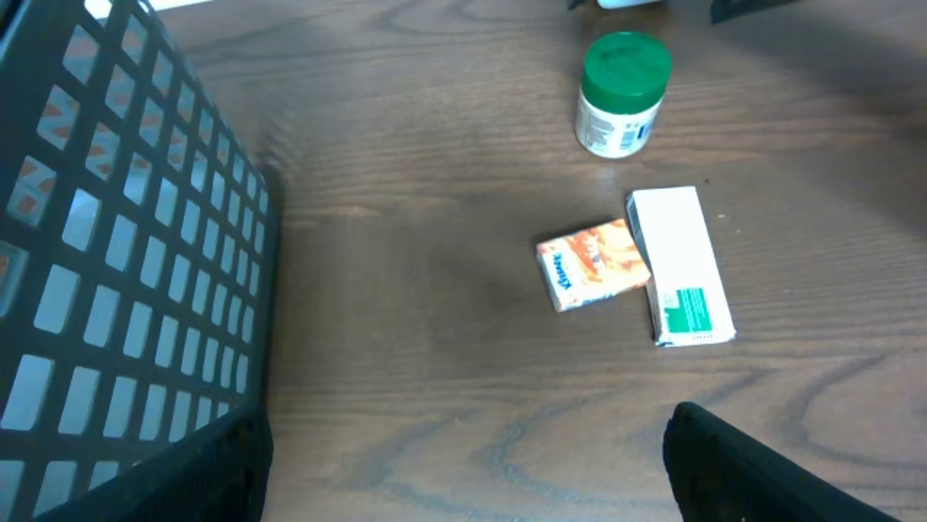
What horizontal-and-vertical displacement aligns the gripper with the green-lidded jar? (in cm) Round it. Positive means right and up. [+13, +5]
Which way is the grey basket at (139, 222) from the fingertips, left or right, and how far? (in cm) Round it. Count right as positive. -17
The green-lidded jar — depth? (in cm) Round it. 37
In the approach direction, what's the distance between the fingertips and the grey basket? (in cm) Round it. 15
